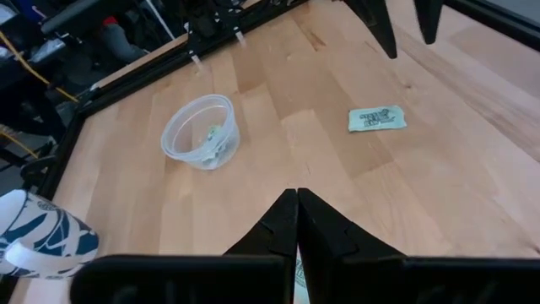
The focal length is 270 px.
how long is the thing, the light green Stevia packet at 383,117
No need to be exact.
About 6 cm.
